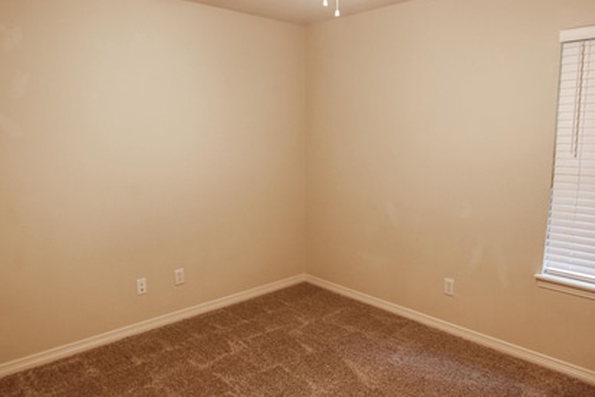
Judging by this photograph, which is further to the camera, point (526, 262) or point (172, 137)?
point (172, 137)

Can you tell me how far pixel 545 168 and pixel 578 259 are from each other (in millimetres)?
561

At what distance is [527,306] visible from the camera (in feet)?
8.37

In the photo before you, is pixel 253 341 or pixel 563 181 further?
pixel 253 341

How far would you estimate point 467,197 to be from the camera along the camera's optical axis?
109 inches

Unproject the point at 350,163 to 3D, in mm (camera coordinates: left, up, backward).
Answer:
(-447, 289, -3535)

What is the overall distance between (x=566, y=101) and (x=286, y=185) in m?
2.29

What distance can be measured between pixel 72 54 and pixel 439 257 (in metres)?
2.71

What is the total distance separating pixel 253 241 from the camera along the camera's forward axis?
3710 millimetres

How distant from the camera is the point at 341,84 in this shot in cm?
351

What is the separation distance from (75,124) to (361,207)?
6.88ft

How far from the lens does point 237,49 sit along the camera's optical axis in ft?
11.1

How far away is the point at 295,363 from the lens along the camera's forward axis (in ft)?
8.74

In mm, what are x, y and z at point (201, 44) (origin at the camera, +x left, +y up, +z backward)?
(691, 1129, -3189)

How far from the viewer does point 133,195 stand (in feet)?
9.90

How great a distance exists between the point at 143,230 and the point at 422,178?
2.01 metres

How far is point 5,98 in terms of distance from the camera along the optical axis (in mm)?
2502

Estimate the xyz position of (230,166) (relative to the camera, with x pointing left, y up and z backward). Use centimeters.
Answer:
(53, 26, -349)

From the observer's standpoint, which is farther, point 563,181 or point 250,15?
point 250,15

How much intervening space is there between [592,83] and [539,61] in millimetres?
310

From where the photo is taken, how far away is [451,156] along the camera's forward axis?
283 cm
